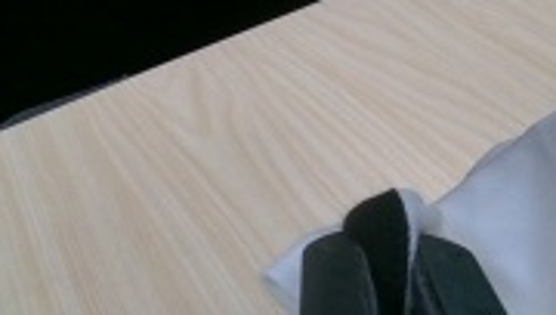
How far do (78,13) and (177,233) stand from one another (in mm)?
1035

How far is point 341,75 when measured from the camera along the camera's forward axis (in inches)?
15.41

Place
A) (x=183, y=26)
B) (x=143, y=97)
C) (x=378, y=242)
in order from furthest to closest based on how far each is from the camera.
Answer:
(x=183, y=26), (x=143, y=97), (x=378, y=242)

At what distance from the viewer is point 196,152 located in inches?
14.18

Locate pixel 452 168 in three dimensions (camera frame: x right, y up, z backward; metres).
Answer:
(0.084, -0.005, -0.320)

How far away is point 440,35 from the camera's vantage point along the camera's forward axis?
406 millimetres

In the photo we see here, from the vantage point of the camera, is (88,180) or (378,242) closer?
(378,242)

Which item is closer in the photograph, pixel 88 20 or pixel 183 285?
pixel 183 285

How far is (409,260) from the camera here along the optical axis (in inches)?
3.78

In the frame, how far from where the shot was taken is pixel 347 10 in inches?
17.56

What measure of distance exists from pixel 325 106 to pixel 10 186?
0.569ft

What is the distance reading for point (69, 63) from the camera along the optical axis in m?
1.308

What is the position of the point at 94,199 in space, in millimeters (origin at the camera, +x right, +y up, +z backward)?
(-92, -22, -345)

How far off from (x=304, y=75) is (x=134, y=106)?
0.328ft

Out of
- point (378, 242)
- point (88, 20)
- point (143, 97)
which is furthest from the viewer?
point (88, 20)

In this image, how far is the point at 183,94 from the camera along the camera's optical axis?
1.322ft

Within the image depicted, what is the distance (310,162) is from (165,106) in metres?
0.104

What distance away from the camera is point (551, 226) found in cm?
13.6

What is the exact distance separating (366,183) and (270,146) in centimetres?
5.9

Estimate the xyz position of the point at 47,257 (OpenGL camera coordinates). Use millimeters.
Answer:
(-108, -48, -319)

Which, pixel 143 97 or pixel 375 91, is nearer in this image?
pixel 375 91

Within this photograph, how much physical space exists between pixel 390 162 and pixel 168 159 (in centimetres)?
11.6

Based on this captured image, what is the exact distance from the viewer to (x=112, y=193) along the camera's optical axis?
34.7 cm
